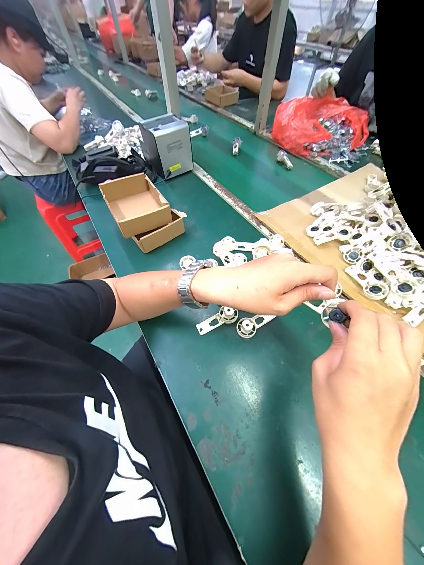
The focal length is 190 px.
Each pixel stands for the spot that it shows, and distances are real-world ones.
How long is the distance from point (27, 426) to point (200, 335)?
270 millimetres

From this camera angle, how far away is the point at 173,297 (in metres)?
0.294

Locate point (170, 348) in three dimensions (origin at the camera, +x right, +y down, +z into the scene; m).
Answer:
(-0.085, 0.133, 0.383)

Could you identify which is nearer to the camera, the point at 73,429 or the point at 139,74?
the point at 73,429

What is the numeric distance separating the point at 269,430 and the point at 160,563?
19.5 cm

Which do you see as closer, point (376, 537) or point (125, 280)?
point (376, 537)

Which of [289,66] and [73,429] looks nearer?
[73,429]

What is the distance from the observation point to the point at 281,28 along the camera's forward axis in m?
0.682

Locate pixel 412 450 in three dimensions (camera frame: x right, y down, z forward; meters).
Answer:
(0.307, 0.258, 0.291)

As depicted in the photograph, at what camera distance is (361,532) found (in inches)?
5.76

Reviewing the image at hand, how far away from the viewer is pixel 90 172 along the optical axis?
61.5 cm

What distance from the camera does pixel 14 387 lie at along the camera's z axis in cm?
17.3

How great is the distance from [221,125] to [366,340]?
1.256m

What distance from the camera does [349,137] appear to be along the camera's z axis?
0.824 metres

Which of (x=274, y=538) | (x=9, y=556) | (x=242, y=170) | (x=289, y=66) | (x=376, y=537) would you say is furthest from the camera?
(x=289, y=66)

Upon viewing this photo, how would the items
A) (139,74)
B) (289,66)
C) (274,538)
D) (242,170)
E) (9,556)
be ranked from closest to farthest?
(9,556), (274,538), (242,170), (289,66), (139,74)

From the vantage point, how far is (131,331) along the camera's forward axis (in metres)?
0.681

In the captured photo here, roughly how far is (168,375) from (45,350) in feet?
0.667

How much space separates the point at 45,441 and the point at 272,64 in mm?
1218

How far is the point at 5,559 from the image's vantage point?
11.6cm

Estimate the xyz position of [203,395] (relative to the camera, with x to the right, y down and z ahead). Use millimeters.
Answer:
(-15, 203, 339)

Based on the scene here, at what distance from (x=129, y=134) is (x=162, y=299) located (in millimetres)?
827

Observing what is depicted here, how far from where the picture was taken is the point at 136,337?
68.0 cm
